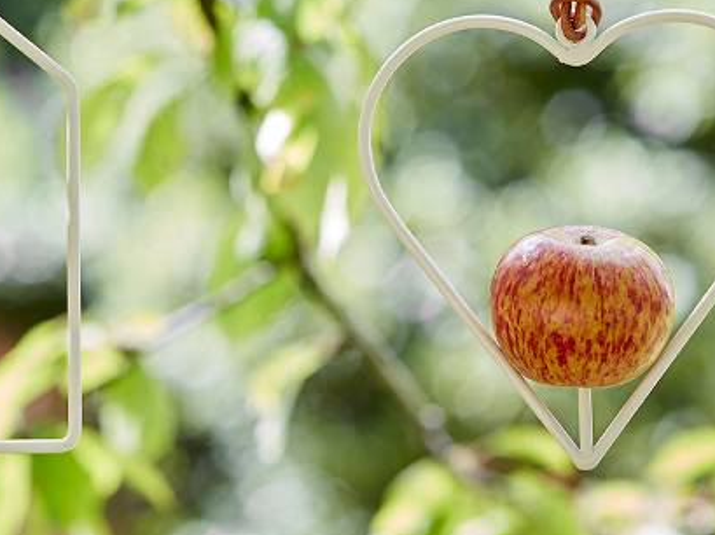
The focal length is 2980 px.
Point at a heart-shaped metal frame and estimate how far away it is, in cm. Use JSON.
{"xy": [579, 58], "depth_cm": 111.5}
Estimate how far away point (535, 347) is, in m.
1.128
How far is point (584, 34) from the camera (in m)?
1.135
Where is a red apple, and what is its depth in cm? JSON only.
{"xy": [581, 306], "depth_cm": 112.0}
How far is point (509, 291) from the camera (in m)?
1.144
